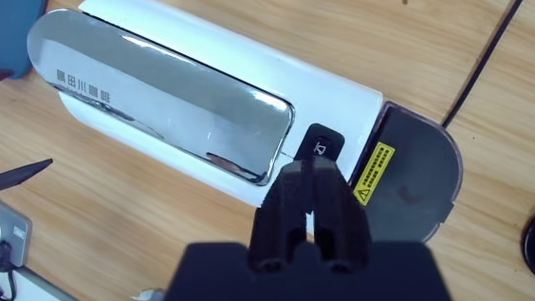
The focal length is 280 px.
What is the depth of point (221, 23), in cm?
36.6
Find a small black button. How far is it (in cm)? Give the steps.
Pixel: (322, 141)
Edges: (304, 139), (337, 156)
Apparent span = sqrt((337 - 304)^2 + (156 - 139)^2) = 37 px
Actual span ≈ 1.9 cm
Distance from the camera = focal length * actual span / apparent span = 280 * 1.9 / 37 = 14.4 cm
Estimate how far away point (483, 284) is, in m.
0.360
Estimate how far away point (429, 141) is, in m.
0.186
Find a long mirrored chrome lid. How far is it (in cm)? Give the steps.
Pixel: (200, 110)
Edges: (139, 128), (173, 53)
Apparent span = sqrt((173 - 139)^2 + (128 - 53)^2) = 82 px
Actual span ≈ 4.9 cm
Distance from the camera = focal length * actual span / apparent span = 280 * 4.9 / 82 = 16.7 cm
